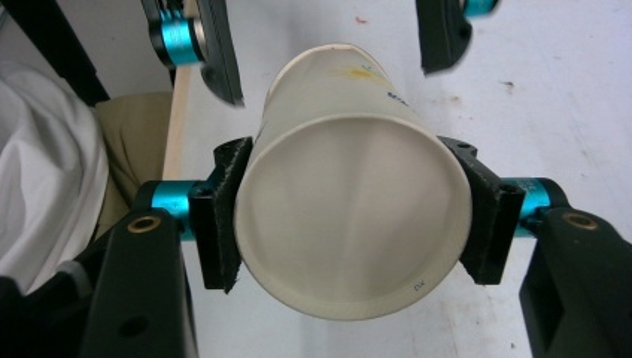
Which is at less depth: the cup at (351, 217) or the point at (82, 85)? The cup at (351, 217).
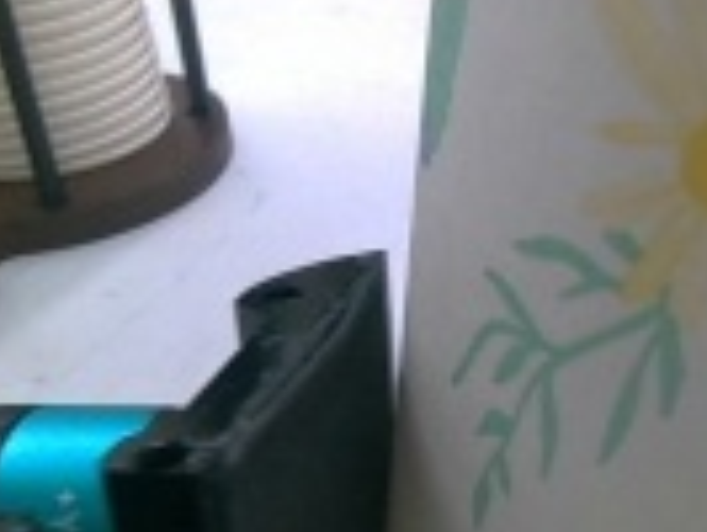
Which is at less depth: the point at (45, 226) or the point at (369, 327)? The point at (369, 327).
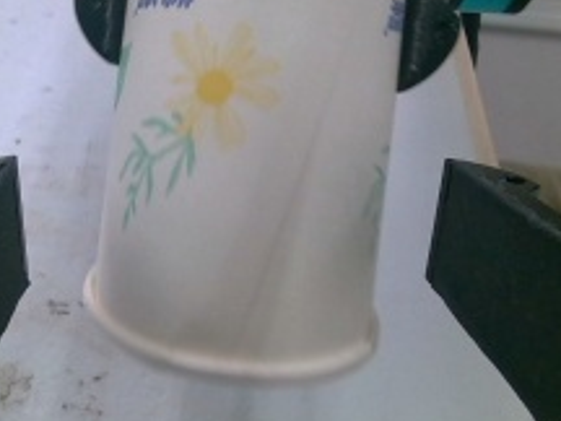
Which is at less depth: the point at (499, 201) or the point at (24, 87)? The point at (499, 201).
